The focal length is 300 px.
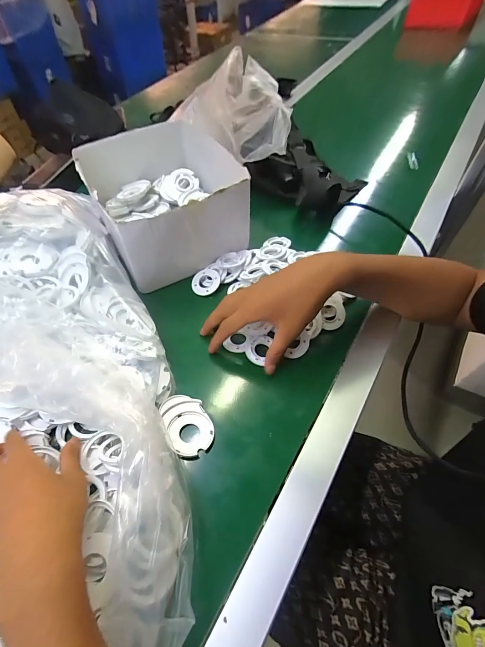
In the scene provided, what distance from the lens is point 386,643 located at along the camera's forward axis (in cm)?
29.7

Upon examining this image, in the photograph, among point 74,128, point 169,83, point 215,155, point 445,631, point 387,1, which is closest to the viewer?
point 445,631

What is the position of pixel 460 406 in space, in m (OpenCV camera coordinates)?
(0.884, 0.360, 1.291)

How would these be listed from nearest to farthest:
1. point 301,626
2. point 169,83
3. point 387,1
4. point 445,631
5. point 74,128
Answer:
point 445,631
point 301,626
point 74,128
point 169,83
point 387,1

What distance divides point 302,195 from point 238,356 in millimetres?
326

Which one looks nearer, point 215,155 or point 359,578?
point 359,578

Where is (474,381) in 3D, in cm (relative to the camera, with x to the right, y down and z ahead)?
(81.4, 22.4, 113.7)

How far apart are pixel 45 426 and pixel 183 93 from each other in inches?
44.01

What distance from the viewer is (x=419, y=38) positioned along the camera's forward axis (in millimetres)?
1276

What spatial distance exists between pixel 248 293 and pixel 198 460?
19.5 centimetres

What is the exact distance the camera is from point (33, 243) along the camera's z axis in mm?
419

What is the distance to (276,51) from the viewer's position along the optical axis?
4.669ft

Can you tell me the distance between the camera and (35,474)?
215mm

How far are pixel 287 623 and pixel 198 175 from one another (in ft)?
2.276

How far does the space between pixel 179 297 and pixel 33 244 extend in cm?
21.5

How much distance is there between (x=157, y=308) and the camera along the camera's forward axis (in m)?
0.443

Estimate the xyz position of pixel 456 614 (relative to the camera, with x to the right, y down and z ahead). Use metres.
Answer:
(0.152, 0.209, 0.201)

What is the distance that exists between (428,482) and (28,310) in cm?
55.5

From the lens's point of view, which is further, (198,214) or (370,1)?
(370,1)

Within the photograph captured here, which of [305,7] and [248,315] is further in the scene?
[305,7]

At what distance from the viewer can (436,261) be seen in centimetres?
39.8

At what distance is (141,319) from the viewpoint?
39.1cm

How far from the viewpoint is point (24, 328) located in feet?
1.069
